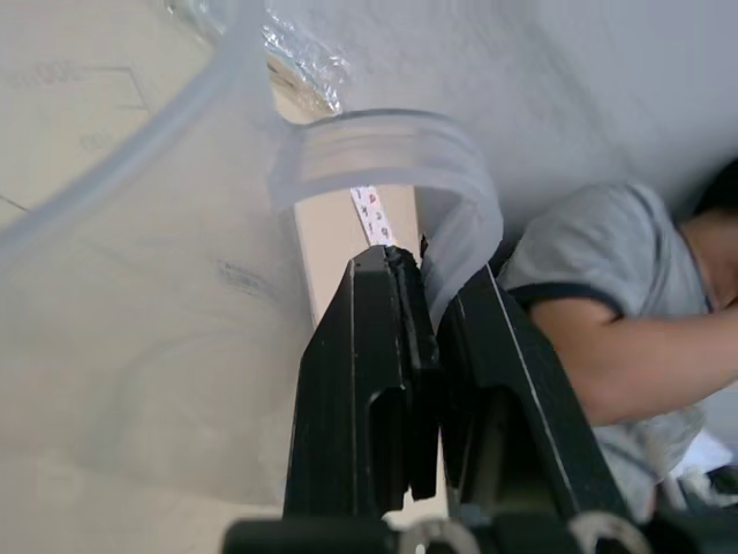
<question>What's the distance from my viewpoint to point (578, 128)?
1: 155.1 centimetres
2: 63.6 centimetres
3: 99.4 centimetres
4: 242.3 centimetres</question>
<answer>2</answer>
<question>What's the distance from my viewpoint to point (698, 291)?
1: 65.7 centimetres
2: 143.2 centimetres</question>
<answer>1</answer>
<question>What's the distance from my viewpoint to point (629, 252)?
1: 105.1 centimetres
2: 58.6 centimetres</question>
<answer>2</answer>
